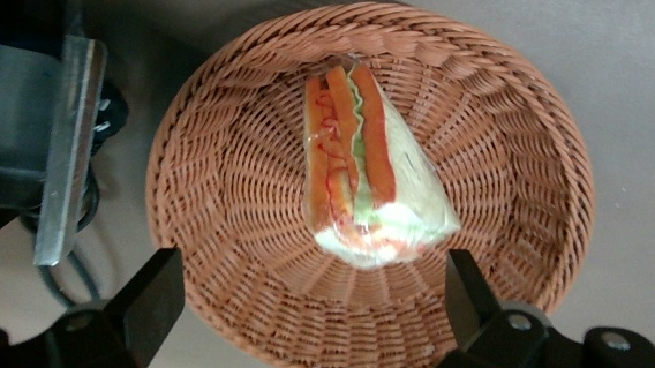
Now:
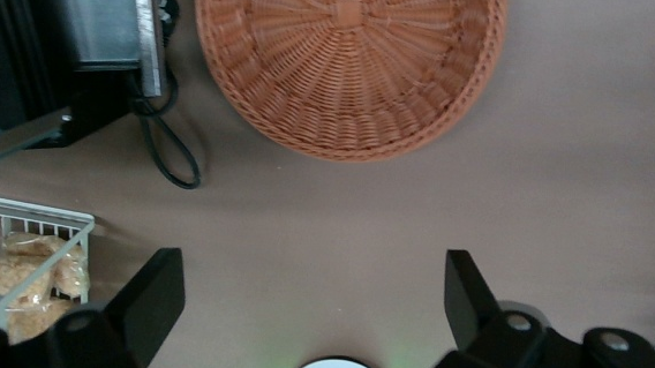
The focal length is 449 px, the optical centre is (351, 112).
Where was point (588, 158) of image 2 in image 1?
out of view
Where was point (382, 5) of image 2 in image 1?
hidden
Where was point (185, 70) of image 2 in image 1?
[114, 182]
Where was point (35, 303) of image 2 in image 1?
out of view
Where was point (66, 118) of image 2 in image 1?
out of view
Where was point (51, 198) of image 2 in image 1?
out of view
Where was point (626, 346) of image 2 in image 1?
on the gripper
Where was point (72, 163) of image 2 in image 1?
out of view
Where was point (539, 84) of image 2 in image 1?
[558, 326]
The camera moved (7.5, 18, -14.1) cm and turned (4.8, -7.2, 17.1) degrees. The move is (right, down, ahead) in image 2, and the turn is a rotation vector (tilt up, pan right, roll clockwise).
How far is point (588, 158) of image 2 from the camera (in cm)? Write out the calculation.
Same point in image 1: out of view, so can't triangulate
Estimated depth ≈ 50.9 cm
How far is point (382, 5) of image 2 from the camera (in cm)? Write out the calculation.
Same point in image 1: hidden, so can't triangulate
Estimated depth ≈ 45.8 cm
